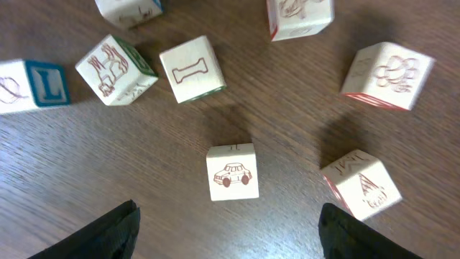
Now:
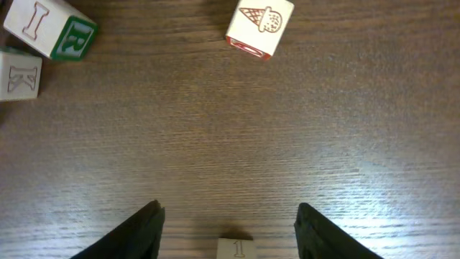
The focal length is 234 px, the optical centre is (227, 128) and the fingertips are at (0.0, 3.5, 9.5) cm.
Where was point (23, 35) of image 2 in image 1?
[170, 73]
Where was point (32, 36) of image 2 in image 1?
[177, 79]
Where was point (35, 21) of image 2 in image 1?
[190, 70]
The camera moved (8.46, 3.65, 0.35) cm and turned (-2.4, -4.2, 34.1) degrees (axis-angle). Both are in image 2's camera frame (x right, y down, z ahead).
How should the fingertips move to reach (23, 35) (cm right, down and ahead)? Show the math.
Same point in image 1: (170, 73)
Lens distortion: small
Corrected for the turn = (170, 73) rotated by (2.4, 4.2, -34.1) degrees = (163, 100)
Shift in x = 163 - 23 = 140 px
Pixels from centre = 163 - 227 = -64 px
Depth = (focal length · move right - pixels from centre · move ahead) / shift = (234 · 8.46 - (-64) · 0.35) / 140 = (1979.64 - (-22.4)) / 140 = 2002.04 / 140 = 14.3 cm
Right of the camera ≈ -12.7 cm
Down from the camera ≈ -5.8 cm
From the fingertips = (right, down, depth) - fingertips = (-12.7, -5.8, 14.3) - (0.0, 3.5, 9.5) = (-12.7, -9.3, 4.8) cm
Between the fingers? no
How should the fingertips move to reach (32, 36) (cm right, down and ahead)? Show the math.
Same point in image 1: (177, 79)
Lens distortion: small
Corrected for the turn = (177, 79) rotated by (2.4, 4.2, -34.1) degrees = (172, 101)
Shift in x = 172 - 32 = 140 px
Pixels from centre = 172 - 227 = -55 px
Depth = (focal length · move right - pixels from centre · move ahead) / shift = (234 · 8.46 - (-55) · 0.35) / 140 = (1979.64 - (-19.25)) / 140 = 1998.89 / 140 = 14.3 cm
Right of the camera ≈ -12.1 cm
Down from the camera ≈ -5.7 cm
From the fingertips = (right, down, depth) - fingertips = (-12.1, -5.7, 14.3) - (0.0, 3.5, 9.5) = (-12.1, -9.2, 4.8) cm
Between the fingers? no
